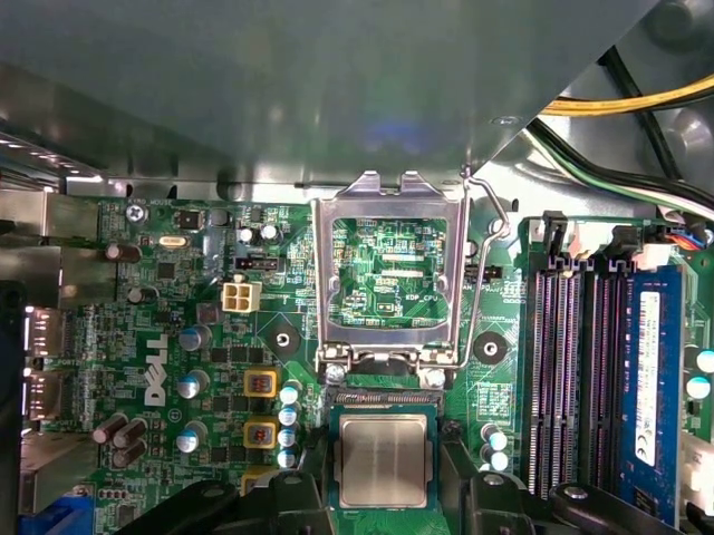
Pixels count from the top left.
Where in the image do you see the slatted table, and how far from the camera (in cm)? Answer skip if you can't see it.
skip
Find the cpu and give the pixel. Answer skip if you can't see it.
<384, 459>
From where this photo was taken, how far away is the point at <220, 65> in cm?
7
How much distance separates the camera from the point at <396, 88> in cm?
8
